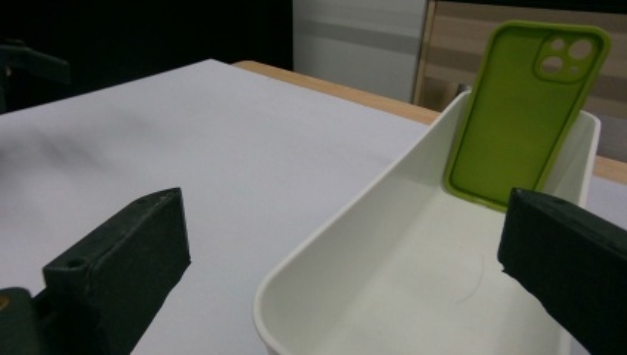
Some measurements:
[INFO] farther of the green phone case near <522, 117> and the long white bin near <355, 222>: the green phone case
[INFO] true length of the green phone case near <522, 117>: 15.3 centimetres
